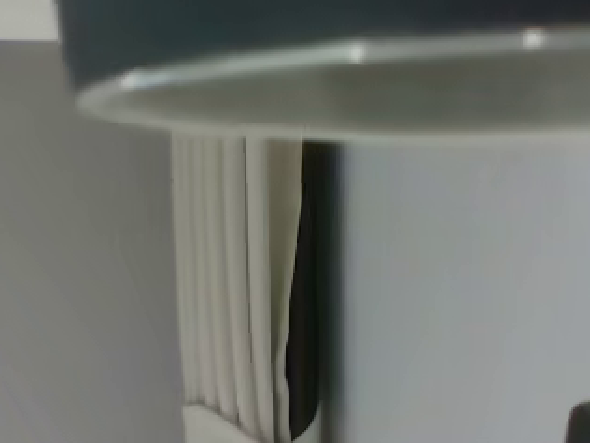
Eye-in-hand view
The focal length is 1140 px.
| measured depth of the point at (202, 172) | 47.4 in |
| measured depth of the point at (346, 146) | 42.5 in |
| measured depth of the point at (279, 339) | 45.7 in |
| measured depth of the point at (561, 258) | 26.6 in |
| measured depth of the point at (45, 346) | 54.9 in |
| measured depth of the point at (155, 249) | 56.0 in |
